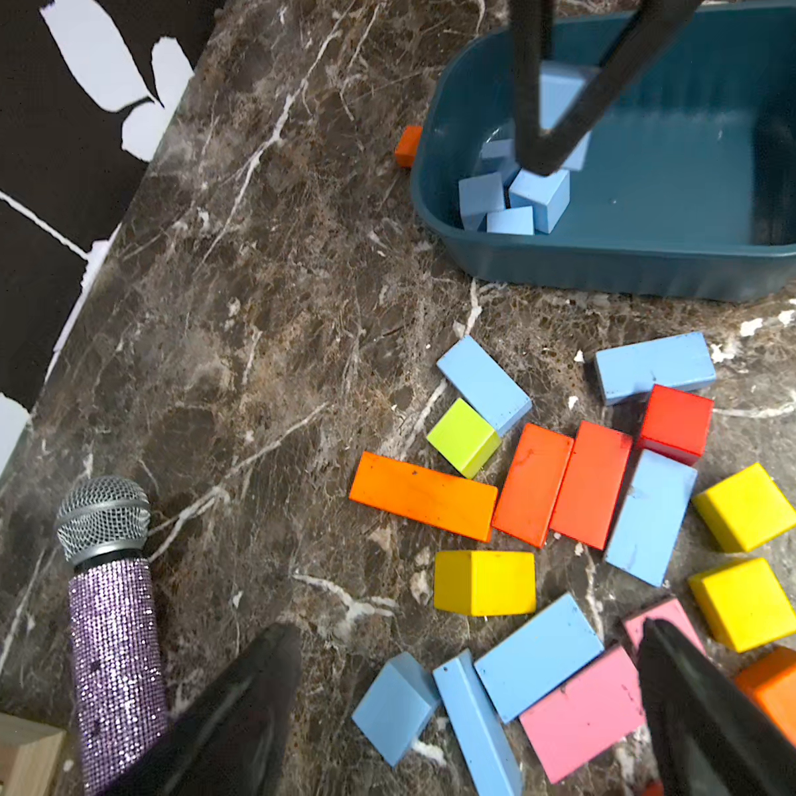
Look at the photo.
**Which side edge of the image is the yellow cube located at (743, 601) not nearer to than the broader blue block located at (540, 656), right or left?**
Left.

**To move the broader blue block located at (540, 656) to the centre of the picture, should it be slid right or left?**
Left.

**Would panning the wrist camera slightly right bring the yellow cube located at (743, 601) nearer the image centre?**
Yes.

